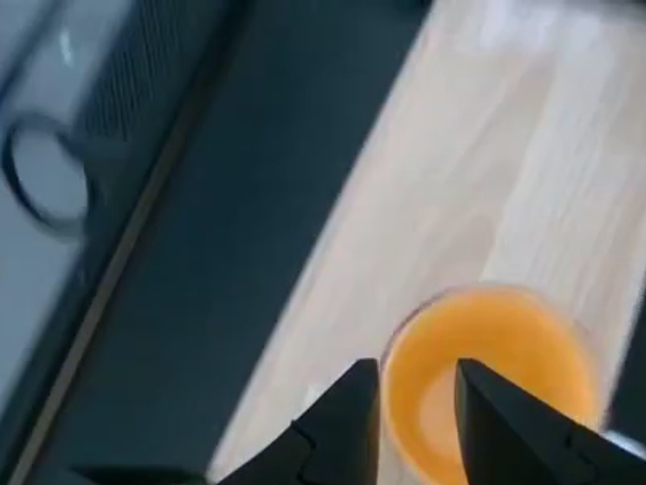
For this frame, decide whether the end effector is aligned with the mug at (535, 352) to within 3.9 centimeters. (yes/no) No
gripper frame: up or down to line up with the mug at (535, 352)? Down
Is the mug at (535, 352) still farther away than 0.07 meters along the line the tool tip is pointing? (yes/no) Yes
